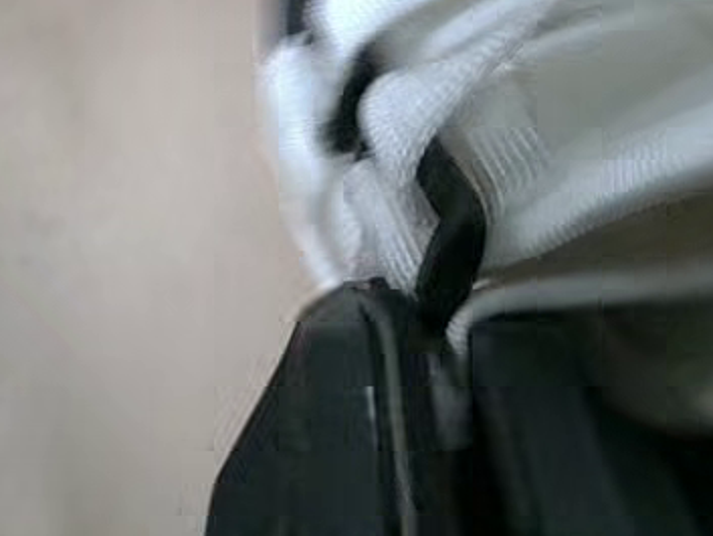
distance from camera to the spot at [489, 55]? About 8.4 centimeters
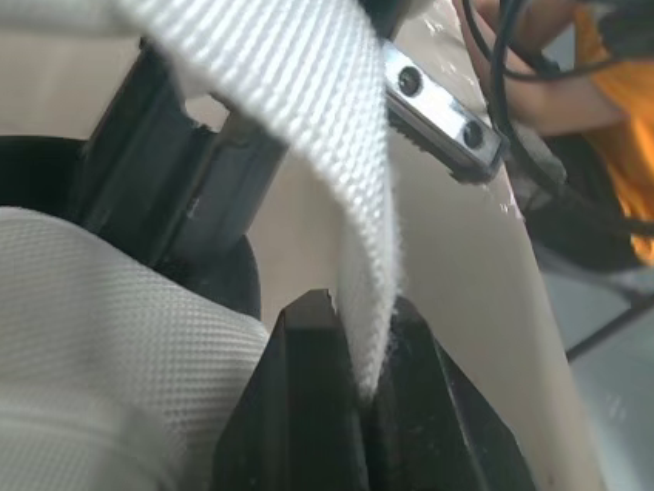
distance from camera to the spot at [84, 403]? About 6.9 centimeters
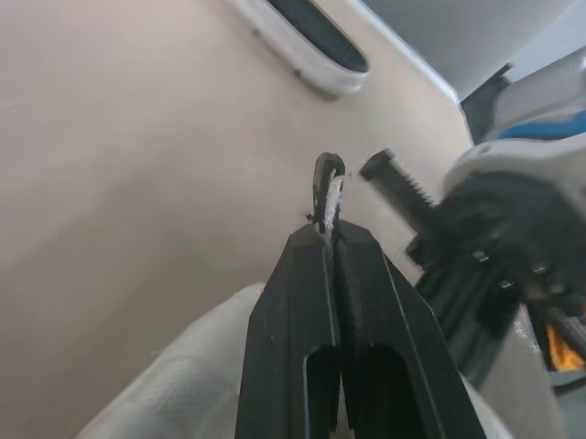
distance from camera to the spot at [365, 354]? About 5.9 centimeters
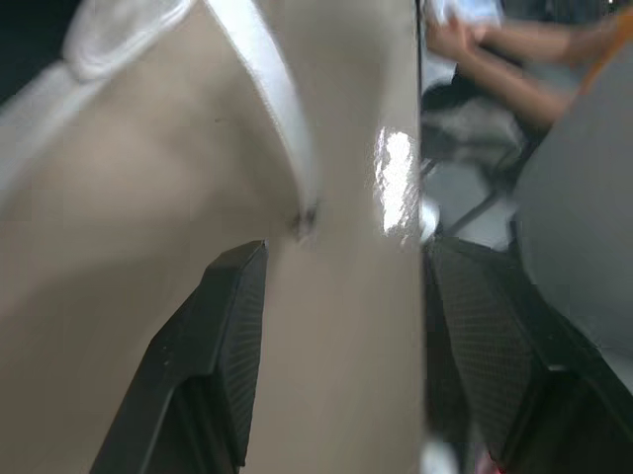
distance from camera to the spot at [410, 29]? About 33.3 centimeters
